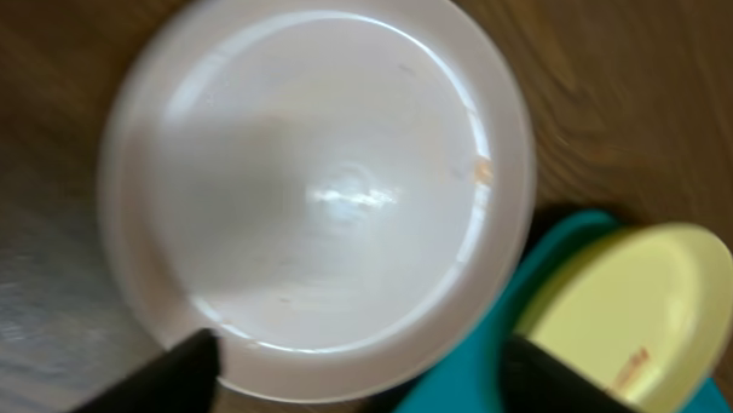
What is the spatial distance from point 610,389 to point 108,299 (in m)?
0.34

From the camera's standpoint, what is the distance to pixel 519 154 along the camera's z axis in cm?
19.9

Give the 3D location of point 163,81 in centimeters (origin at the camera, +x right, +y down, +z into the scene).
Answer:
(-7.7, -4.8, 14.8)

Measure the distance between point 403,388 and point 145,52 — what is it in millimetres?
217

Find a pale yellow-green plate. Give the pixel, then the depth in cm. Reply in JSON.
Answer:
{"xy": [648, 298], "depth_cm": 28.8}

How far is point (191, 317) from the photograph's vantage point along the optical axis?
16.5cm

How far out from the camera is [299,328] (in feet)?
0.63

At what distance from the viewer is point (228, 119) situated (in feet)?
0.53

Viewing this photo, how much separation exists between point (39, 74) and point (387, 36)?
0.443 feet

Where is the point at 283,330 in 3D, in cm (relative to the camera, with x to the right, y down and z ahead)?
(-4.0, 6.0, 18.9)

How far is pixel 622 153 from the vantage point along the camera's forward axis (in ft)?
0.86

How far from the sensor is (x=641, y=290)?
0.927 ft

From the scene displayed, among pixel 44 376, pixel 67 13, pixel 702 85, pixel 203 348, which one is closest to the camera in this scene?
pixel 203 348

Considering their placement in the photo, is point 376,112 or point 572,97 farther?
point 572,97

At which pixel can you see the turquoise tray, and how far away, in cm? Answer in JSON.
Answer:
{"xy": [473, 361], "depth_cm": 25.0}

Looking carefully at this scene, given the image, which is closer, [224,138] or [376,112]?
[224,138]

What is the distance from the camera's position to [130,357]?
0.17 metres

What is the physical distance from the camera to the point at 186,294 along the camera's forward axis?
165mm

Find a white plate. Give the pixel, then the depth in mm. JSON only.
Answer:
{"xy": [322, 183], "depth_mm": 184}

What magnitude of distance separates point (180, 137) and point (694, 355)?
1.260ft
